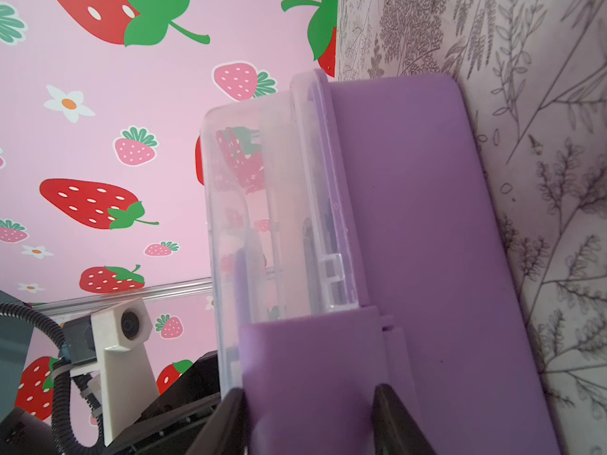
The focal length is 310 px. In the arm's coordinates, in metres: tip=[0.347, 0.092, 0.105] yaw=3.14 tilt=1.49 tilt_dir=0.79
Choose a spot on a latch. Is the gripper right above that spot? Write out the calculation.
Latch: pixel (305, 350)
Spot straight below the gripper: (353, 398)
Offset right in the picture ~ -0.015 m
Offset up in the picture ~ 0.009 m
Picture right, in the arm's axes = (cos(yaw), sin(yaw)) = (cos(3.14), sin(3.14)) = (-1.000, 0.002)
Picture up, in the arm's axes = (-sin(yaw), cos(yaw)) = (-0.002, -1.000)
Move = offset right * picture right + offset up * picture up = -0.015 * (-1.000, 0.002) + 0.009 * (-0.002, -1.000) = (0.015, -0.009) m
New position = tip + move = (0.347, 0.092) + (0.015, -0.009) = (0.362, 0.083) m
Distance to move = sqrt(0.015**2 + (-0.009)**2) = 0.017 m
Lined up (within 0.02 m)? 0.017 < 0.02, so yes
